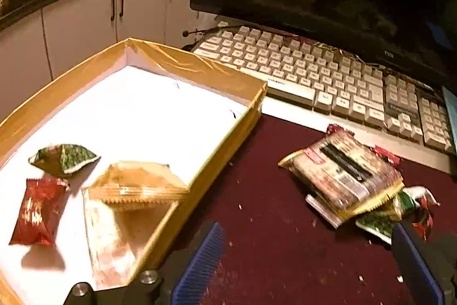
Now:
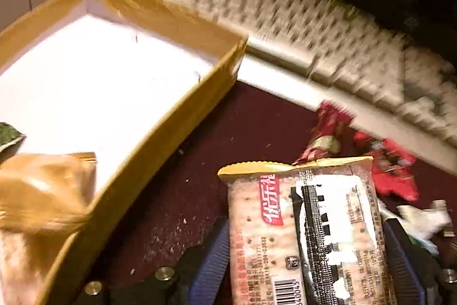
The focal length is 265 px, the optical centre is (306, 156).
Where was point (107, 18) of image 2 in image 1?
[147, 69]
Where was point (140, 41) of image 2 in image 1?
[181, 87]
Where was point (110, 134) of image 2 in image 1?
[175, 153]
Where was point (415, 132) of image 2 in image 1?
[399, 140]
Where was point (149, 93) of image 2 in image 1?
[198, 125]
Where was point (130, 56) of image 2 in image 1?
[175, 99]
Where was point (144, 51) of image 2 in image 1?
[186, 95]
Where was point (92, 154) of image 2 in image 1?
[167, 165]
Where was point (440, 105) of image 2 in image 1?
[418, 118]
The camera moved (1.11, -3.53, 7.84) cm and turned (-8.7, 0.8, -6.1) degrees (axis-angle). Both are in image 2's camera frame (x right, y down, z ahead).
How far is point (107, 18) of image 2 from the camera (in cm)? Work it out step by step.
Match in image 1: (147, 69)
Lens distortion: too large to triangulate
Estimated depth ≈ 20.0 cm
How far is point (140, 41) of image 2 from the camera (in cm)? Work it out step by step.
Match in image 1: (181, 87)
Lens distortion: too large to triangulate
Estimated depth ≈ 20.3 cm
